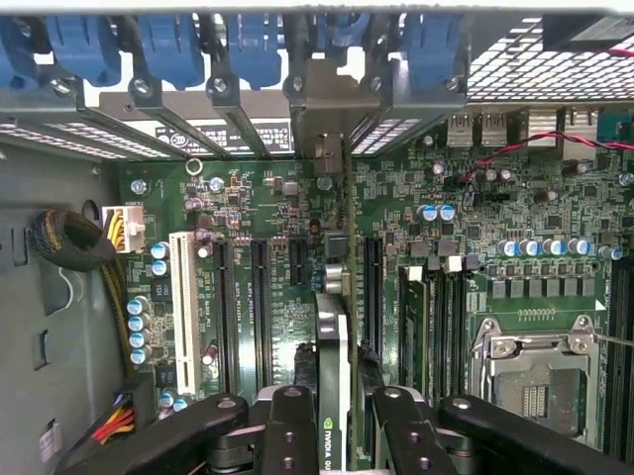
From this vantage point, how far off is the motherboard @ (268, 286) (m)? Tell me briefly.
The distance between the lens and the motherboard @ (268, 286) is 0.217 m.
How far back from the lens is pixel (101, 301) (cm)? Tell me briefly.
Seen from the camera, pixel (101, 301) lies at a depth of 20.2 cm.
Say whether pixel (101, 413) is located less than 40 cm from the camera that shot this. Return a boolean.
true
